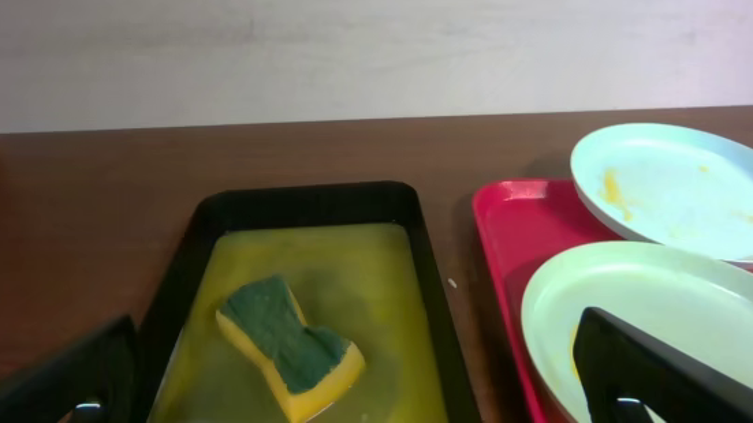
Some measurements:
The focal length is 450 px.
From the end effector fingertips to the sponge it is 18 cm.
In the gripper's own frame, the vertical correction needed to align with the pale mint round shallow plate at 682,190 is 12 cm down.
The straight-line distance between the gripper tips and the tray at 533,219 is 35 cm.
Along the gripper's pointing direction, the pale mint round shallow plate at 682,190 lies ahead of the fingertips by 29 cm.
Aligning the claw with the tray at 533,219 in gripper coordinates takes 16 cm right and 14 cm down.
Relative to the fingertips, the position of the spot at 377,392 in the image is lower.
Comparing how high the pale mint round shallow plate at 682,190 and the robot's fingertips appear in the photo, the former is higher.
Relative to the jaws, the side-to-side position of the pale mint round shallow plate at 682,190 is 30 cm right.
